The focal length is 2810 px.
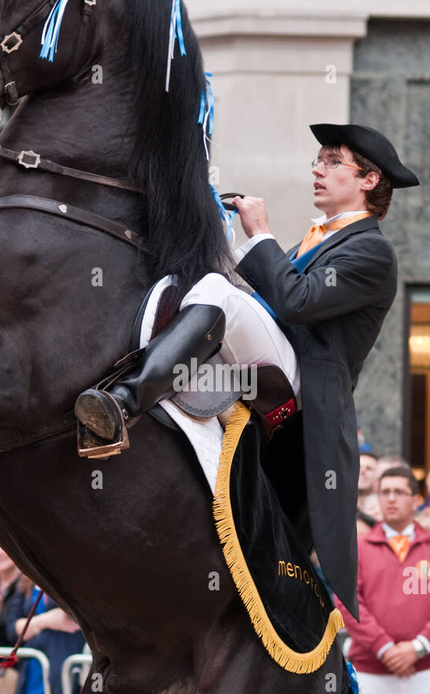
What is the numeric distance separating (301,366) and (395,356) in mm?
16551

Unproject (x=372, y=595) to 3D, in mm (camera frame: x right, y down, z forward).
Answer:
(875, 1375, 15573)

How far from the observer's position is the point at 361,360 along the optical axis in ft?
29.2

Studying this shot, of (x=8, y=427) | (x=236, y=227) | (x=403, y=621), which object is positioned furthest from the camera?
(x=236, y=227)

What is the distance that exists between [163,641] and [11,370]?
3.84 feet

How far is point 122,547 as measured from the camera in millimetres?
7758

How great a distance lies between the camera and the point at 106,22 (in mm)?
7970

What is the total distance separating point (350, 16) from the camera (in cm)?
2448

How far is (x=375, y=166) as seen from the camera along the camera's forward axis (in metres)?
8.89

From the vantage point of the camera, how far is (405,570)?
1565cm

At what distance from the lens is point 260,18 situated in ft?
79.2

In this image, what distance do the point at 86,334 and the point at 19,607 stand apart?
30.3 ft

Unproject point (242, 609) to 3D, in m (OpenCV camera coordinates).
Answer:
(0.08, 0.76, 8.19)

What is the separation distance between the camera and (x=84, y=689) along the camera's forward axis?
8.88m

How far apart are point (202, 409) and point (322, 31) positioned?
54.4 feet

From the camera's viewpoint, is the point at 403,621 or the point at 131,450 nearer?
the point at 131,450

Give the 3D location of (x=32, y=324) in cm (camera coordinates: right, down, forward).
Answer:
(-49, -6, 755)

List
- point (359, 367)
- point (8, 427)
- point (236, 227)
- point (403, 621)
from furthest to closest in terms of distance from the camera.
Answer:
point (236, 227)
point (403, 621)
point (359, 367)
point (8, 427)

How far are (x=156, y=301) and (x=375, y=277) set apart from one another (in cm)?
94

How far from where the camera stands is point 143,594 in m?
7.88

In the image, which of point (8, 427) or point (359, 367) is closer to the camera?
point (8, 427)

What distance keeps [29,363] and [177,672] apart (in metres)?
1.28
